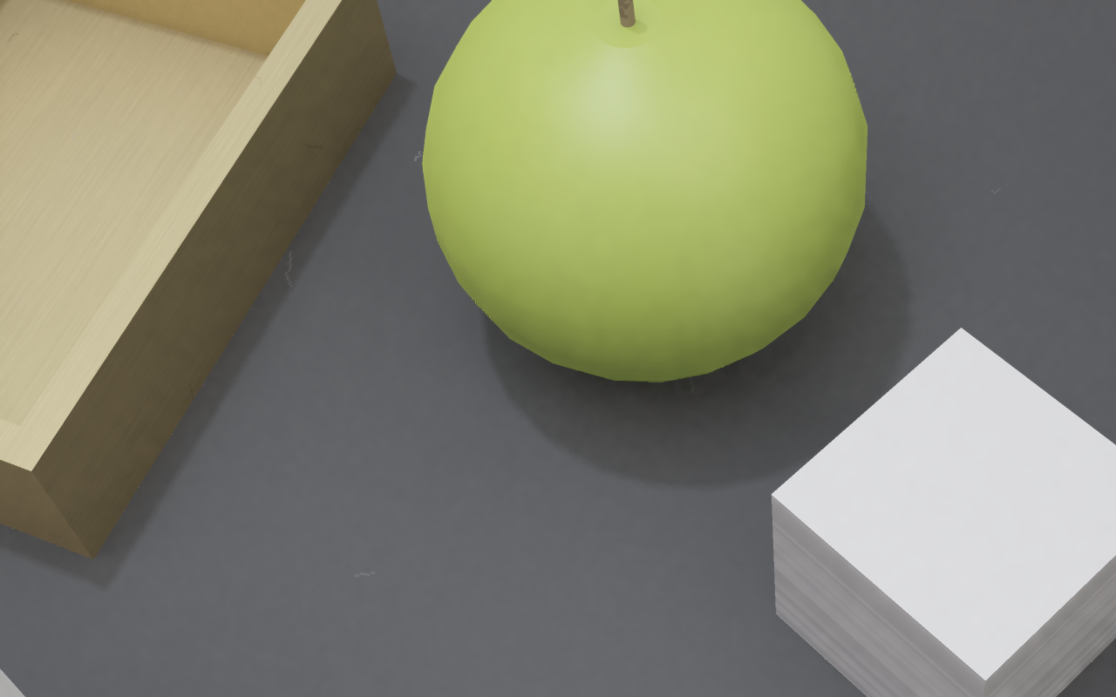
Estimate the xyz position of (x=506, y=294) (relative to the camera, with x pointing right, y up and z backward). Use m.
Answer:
(-0.009, 0.009, -0.318)

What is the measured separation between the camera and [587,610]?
1.085 feet

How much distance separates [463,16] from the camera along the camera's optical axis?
16.25 inches

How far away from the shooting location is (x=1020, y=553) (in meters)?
0.28

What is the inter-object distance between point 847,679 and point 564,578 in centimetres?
5.3

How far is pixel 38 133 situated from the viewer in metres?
0.40

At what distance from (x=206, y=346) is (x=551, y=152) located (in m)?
0.10

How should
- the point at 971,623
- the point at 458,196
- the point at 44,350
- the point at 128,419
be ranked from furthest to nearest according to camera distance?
1. the point at 44,350
2. the point at 128,419
3. the point at 458,196
4. the point at 971,623

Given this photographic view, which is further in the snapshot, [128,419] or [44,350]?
[44,350]

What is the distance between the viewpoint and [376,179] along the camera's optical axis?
1.280 ft

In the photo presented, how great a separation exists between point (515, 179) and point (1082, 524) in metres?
0.10

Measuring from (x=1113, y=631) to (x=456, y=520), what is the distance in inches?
4.59

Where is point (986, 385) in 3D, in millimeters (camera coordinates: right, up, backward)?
(68, -6, -297)

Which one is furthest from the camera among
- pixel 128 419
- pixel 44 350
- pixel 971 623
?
pixel 44 350

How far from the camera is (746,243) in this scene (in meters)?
0.30

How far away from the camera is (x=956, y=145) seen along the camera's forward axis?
37.8 cm

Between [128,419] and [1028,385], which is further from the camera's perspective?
[128,419]

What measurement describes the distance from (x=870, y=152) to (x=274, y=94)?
120mm

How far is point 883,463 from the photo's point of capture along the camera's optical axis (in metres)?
0.29

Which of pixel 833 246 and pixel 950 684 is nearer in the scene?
pixel 950 684

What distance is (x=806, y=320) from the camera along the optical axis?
35.9 cm

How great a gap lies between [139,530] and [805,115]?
5.73 inches

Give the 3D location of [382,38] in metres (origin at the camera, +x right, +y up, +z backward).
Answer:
(-0.037, 0.065, -0.395)
